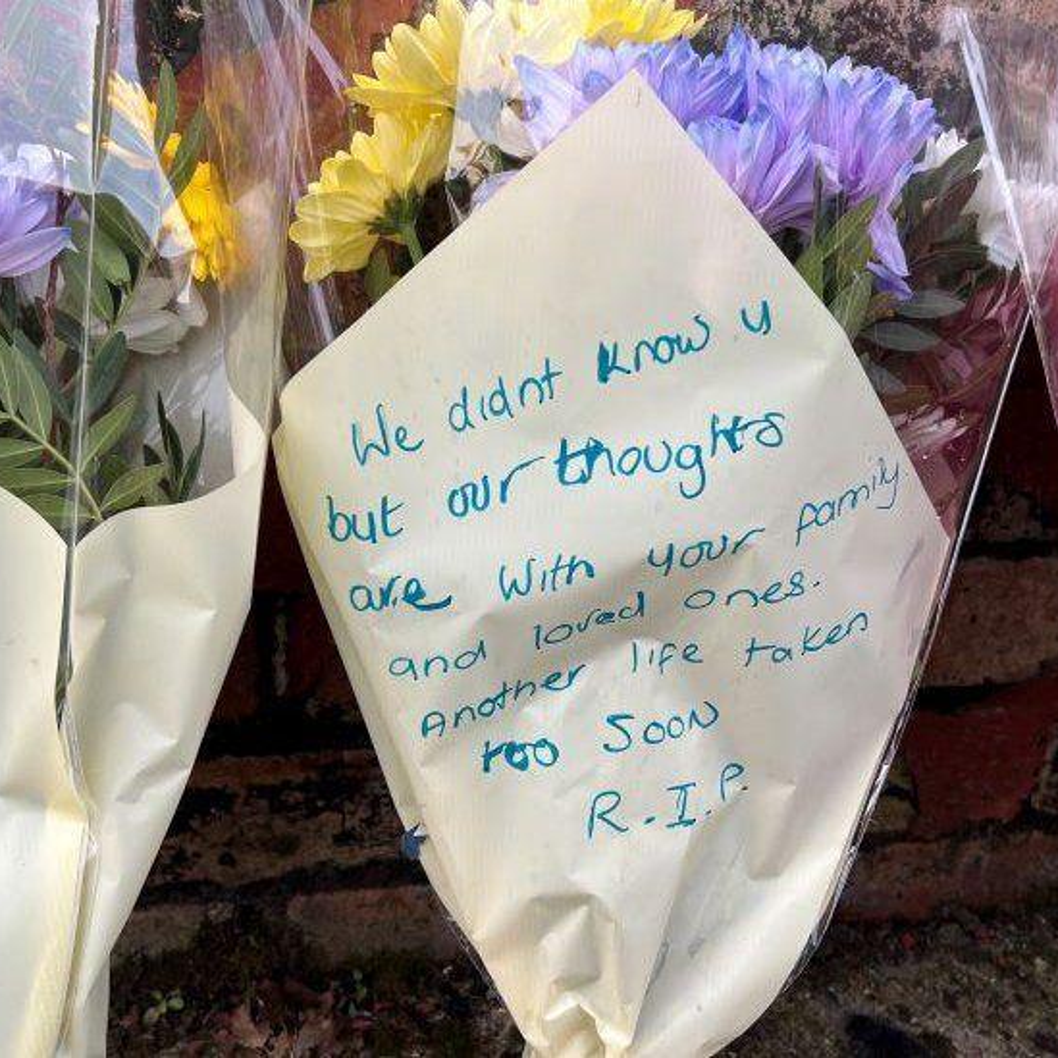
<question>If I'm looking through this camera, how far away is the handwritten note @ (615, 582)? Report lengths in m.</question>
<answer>Maybe 0.673m.</answer>
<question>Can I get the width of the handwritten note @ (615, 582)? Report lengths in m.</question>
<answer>Just about 0.213m.</answer>
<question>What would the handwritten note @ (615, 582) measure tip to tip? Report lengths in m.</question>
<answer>Looks like 0.318m.</answer>
